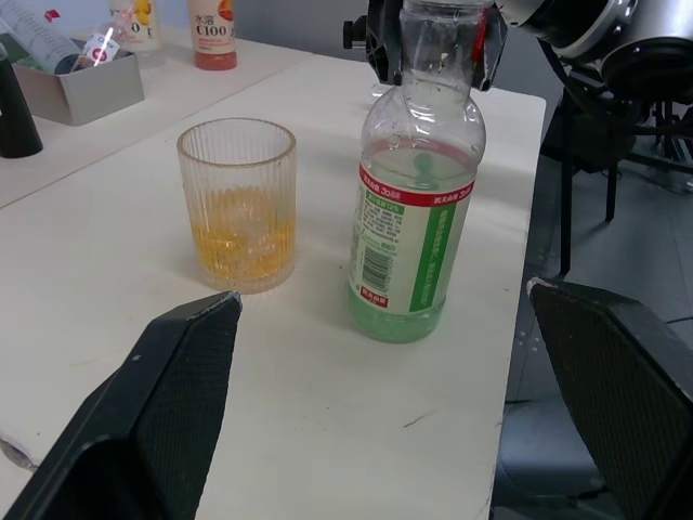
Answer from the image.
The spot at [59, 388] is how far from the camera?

Approximately 21.5 centimeters.

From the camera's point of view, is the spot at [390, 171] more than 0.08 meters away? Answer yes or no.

Yes

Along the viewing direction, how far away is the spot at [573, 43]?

The spot at [573, 43] sits about 30.2 centimeters away.

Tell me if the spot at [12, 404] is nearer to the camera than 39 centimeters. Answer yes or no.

Yes

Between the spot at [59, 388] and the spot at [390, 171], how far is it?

20.0 centimeters

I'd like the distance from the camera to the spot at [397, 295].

Roughly 23.8 centimeters.

